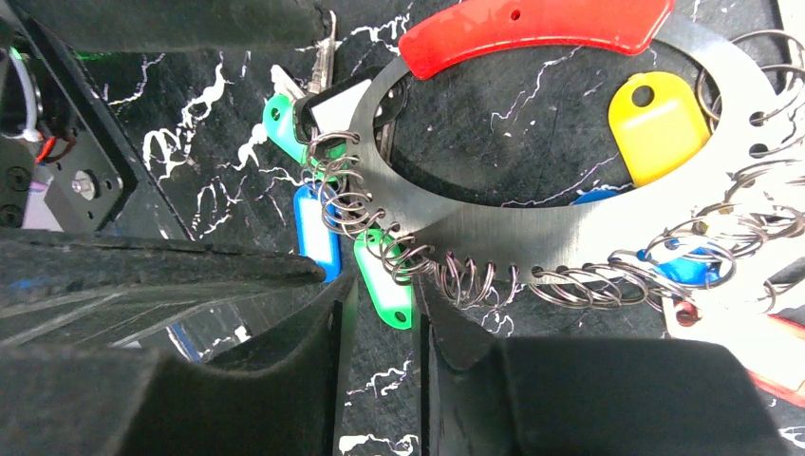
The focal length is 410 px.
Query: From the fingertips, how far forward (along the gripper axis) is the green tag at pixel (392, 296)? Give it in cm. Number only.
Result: 1.3
